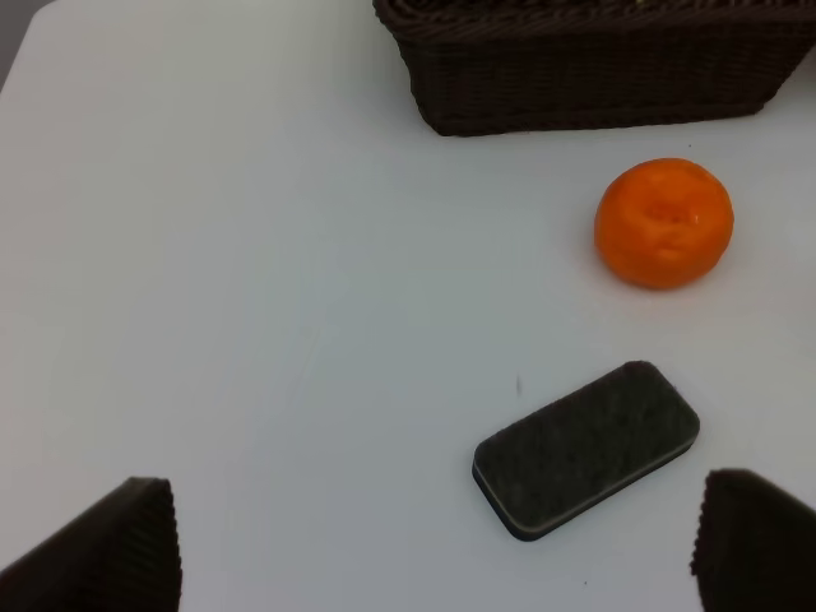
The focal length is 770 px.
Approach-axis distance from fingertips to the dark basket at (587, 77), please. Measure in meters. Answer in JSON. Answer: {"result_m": 0.396}
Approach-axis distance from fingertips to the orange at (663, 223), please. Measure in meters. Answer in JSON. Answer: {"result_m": 0.302}
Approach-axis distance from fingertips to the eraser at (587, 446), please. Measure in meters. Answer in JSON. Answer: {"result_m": 0.220}
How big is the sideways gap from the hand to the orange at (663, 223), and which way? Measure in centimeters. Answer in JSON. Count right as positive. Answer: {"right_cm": 13.3}
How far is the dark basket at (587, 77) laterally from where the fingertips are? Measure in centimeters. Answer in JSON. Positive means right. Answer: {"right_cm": 10.5}
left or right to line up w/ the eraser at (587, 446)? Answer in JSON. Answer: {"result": "right"}
